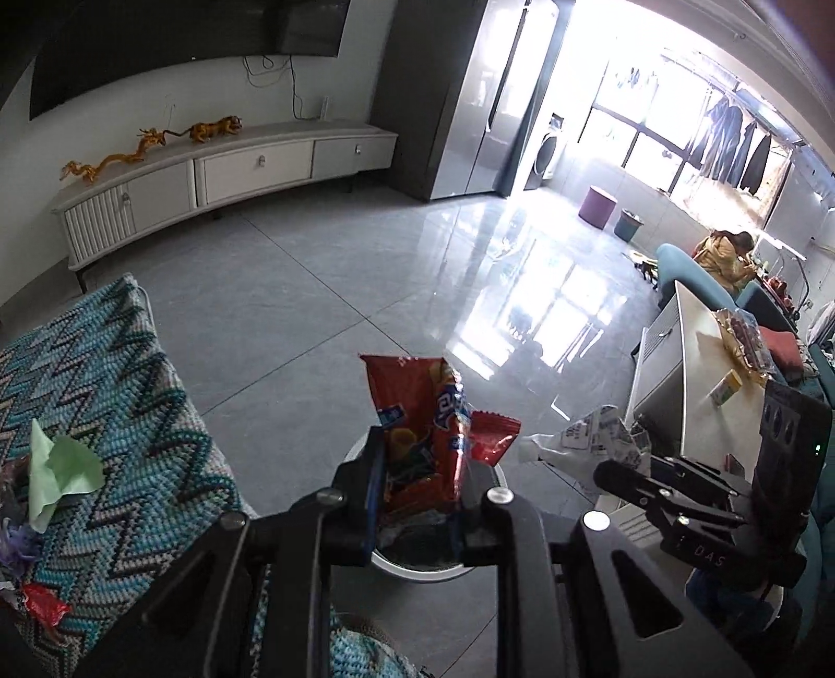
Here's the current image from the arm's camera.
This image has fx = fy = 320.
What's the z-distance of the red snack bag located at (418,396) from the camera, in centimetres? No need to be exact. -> It's roughly 11 cm from the lens.
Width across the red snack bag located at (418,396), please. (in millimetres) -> Approximately 29 mm.
